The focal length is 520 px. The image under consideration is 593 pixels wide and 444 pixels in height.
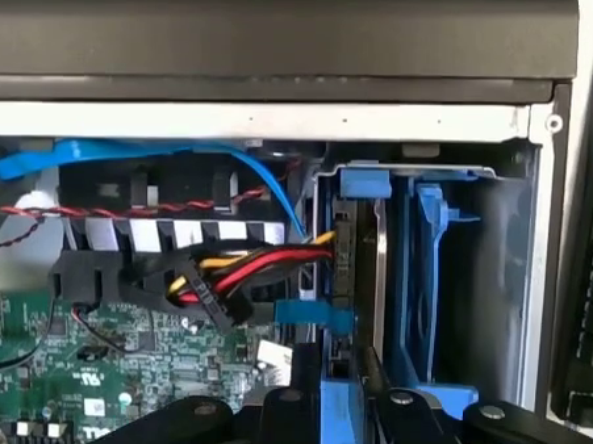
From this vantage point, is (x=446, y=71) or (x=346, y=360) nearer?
(x=446, y=71)

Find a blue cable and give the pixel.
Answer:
[270, 176]

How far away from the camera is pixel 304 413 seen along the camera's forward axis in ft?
0.328

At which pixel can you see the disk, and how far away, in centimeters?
(350,290), 17.9 centimeters

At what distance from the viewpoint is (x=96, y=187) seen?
235mm

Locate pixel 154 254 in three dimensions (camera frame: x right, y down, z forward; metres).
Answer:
(-0.067, 0.015, 0.243)

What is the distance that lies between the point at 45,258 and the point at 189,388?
0.128 m

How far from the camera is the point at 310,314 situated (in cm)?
17.7

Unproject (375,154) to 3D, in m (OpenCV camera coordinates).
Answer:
(0.027, -0.023, 0.175)

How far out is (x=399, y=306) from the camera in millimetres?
215

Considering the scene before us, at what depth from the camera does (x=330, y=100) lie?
15.7cm

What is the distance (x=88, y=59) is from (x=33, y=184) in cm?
9.8

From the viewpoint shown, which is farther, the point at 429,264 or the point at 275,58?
the point at 429,264

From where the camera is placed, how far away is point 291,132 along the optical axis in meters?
0.158

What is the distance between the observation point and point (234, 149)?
203mm

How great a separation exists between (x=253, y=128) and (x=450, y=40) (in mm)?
64

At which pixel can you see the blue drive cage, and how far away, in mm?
(429,276), 208 mm

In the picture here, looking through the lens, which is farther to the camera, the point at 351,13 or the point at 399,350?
the point at 399,350

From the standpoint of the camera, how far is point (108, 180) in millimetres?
234

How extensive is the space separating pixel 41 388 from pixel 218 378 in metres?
0.120
